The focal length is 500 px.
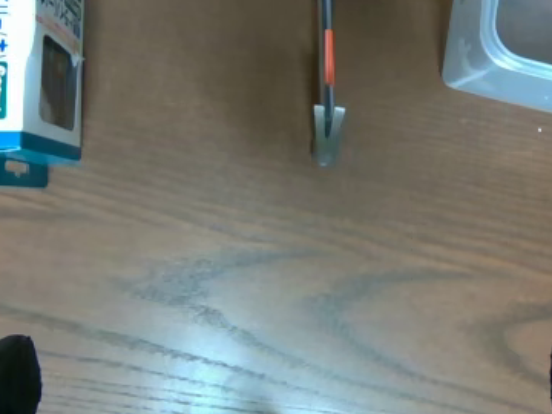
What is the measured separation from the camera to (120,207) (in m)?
0.318

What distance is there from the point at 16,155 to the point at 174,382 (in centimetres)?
16.2

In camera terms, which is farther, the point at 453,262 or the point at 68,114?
the point at 453,262

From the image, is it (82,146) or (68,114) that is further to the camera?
(82,146)

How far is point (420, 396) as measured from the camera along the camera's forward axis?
1.047 feet

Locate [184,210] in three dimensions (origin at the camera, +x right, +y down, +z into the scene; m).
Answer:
(-0.056, 0.002, 0.318)

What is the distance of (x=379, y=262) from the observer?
318 mm

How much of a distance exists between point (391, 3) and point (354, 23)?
0.028 metres

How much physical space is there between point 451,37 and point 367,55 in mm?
55

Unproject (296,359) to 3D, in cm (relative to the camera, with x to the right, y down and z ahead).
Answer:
(1.4, 9.6, 31.9)

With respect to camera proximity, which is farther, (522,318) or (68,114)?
(522,318)

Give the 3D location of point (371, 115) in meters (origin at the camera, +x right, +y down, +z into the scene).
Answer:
(0.062, -0.059, 0.318)

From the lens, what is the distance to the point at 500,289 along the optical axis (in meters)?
0.318

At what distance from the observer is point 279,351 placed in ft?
1.045

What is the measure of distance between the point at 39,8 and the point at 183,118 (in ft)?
0.324

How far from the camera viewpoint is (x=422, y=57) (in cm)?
31.7

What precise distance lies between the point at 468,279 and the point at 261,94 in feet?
0.591

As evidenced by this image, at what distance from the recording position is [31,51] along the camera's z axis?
0.803ft

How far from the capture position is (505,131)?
12.50 inches

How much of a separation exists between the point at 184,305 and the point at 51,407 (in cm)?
10.0

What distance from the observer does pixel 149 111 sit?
1.041ft
